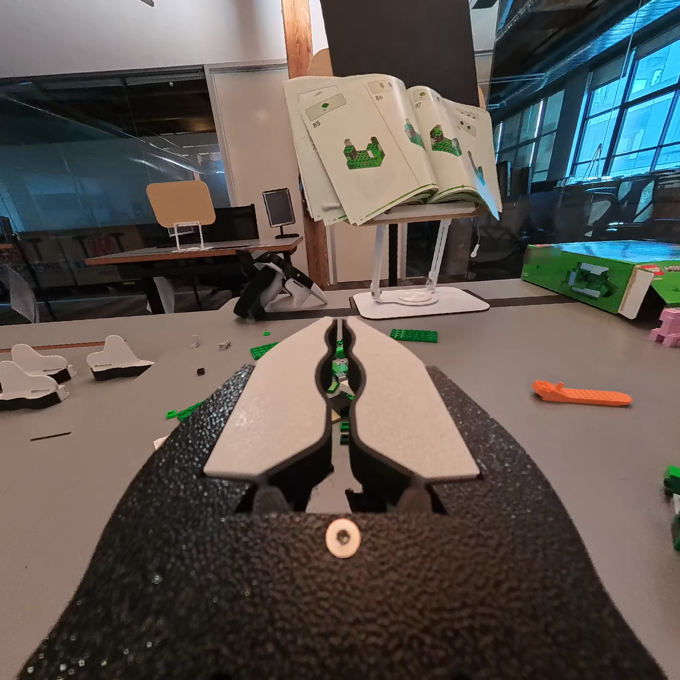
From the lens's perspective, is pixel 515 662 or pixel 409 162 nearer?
pixel 515 662

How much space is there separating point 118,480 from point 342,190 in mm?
386

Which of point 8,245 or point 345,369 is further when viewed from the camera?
point 8,245

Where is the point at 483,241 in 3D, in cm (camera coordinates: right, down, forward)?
(162.8, -112.0, 322.7)

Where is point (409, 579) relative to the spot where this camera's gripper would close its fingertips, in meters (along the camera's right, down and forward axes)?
(0.010, 0.047, -0.099)

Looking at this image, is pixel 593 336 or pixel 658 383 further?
pixel 593 336

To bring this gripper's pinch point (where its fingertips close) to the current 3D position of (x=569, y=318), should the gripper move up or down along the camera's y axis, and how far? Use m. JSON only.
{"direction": "up", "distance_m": 0.024}

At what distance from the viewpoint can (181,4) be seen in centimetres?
277.3

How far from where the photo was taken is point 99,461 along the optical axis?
223 mm

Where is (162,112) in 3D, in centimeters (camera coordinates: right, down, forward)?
(-207.7, -266.2, 334.2)

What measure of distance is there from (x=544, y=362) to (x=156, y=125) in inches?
184.37

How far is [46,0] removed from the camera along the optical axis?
2758 millimetres

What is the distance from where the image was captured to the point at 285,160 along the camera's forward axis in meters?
3.364

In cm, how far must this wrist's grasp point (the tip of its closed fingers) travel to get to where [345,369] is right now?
17.7

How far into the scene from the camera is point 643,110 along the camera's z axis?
3.617 meters

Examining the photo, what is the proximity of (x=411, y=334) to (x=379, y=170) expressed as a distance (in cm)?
22.4

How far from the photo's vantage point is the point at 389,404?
0.081 meters

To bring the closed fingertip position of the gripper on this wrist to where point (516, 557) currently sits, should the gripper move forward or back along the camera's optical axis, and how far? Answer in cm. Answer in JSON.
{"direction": "back", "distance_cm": 9.7}

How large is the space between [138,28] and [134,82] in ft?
1.659

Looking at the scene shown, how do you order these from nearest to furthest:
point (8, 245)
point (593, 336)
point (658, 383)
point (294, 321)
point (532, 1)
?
point (658, 383) < point (593, 336) < point (294, 321) < point (8, 245) < point (532, 1)

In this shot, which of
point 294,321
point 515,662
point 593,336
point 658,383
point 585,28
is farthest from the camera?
point 585,28

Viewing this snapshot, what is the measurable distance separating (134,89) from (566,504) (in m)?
4.926

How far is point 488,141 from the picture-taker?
0.520m

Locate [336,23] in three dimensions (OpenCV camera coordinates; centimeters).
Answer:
(-0.5, -43.2, 38.9)

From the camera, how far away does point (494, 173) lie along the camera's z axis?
52.3 cm

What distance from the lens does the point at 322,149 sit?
1.248 ft

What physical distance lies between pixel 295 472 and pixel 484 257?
348.5 centimetres
